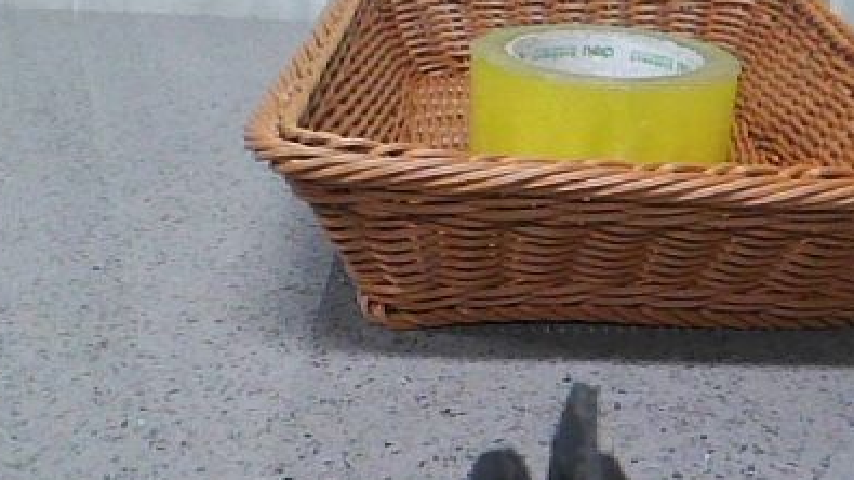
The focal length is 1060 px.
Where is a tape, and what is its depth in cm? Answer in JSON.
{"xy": [558, 91], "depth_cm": 39.1}
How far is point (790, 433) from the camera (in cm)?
30.2
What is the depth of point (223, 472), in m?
0.271
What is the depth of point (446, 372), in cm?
32.2
